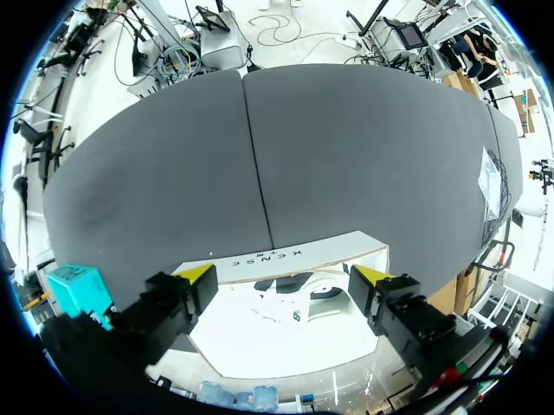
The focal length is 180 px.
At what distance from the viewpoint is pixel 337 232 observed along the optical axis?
34.2cm

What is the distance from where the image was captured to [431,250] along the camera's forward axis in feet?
1.20

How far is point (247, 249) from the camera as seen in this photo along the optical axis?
336mm

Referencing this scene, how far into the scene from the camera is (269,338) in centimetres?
34.0

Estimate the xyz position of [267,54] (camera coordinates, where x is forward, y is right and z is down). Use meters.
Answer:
(0.989, -0.091, -1.085)

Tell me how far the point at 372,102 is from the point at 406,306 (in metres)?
0.41

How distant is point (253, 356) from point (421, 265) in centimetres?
50.5

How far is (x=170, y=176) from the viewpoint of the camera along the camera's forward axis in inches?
12.40

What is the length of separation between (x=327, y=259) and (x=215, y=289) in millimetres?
188

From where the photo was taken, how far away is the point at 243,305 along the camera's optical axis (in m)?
0.24

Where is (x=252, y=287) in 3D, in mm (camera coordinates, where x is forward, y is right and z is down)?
(255, -43, 127)

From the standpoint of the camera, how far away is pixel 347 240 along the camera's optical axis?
30.6 cm

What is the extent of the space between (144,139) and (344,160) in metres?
0.43

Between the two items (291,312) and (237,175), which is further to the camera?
(237,175)

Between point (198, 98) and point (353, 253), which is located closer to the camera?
point (353, 253)

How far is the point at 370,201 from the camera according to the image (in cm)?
34.1

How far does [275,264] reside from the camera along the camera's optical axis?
0.896ft

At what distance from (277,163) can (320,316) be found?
27.7 cm

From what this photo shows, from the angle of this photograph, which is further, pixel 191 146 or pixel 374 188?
pixel 374 188

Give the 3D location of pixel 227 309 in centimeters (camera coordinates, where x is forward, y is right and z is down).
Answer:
(26.4, -9.1, 17.9)

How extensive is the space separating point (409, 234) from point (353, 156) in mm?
235
